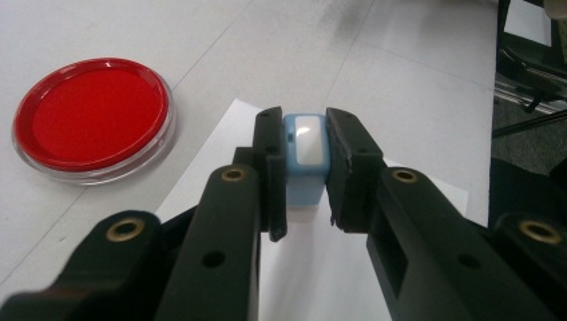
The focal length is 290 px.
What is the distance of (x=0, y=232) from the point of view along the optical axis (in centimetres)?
13.5

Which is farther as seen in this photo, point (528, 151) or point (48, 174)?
point (528, 151)

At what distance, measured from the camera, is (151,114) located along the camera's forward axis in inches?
6.26

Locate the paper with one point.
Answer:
(449, 197)

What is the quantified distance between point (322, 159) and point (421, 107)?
0.129m

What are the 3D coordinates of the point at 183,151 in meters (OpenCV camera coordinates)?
(-0.056, -0.005, 0.164)

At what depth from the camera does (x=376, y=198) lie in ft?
0.270

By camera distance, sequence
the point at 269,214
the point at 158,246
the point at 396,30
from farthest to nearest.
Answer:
the point at 396,30 → the point at 269,214 → the point at 158,246

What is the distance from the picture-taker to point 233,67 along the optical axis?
0.655 feet

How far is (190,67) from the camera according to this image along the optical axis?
0.196m

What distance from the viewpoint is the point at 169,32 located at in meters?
0.212

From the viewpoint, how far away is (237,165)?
84 millimetres

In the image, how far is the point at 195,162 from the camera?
0.161 meters

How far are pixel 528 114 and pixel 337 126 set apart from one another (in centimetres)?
169.3

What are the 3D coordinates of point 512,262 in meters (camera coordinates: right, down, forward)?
(0.047, 0.021, 0.059)

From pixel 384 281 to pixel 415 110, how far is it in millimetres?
147

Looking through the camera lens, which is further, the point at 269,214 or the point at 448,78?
the point at 448,78

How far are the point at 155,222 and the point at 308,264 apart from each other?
3.68 inches

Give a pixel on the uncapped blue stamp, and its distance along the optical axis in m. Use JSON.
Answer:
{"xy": [305, 157], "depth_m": 0.100}
